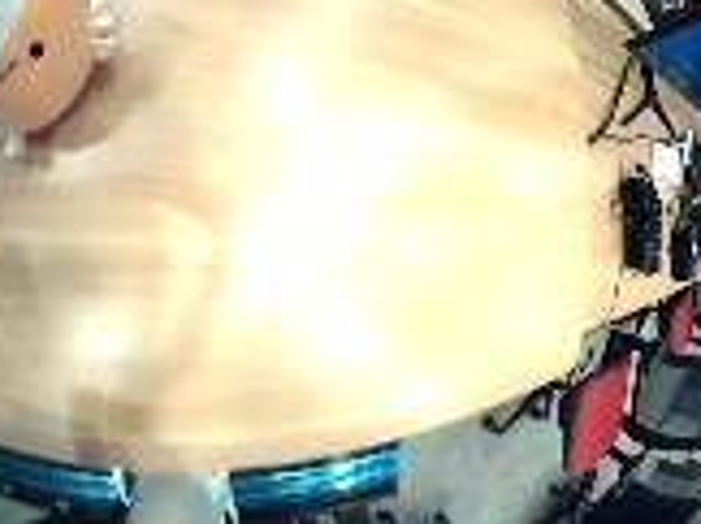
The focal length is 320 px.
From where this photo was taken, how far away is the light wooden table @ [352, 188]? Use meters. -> 0.282 meters
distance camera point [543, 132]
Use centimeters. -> 36.0 centimeters
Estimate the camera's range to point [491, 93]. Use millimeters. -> 323 millimeters
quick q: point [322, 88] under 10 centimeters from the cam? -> no
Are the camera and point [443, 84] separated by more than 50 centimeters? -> no
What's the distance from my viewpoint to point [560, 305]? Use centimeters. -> 40.5 centimeters
